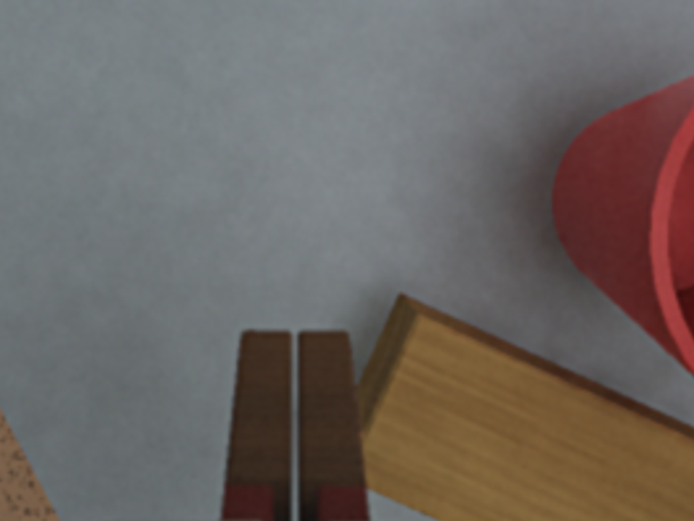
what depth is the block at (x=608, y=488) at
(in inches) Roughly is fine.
about 9 inches
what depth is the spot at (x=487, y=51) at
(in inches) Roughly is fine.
about 9 inches
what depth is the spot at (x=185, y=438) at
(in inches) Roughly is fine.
about 10 inches
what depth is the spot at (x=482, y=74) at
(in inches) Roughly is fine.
about 10 inches
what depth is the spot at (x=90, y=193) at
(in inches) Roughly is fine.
about 9 inches
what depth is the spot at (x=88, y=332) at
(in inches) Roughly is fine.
about 9 inches
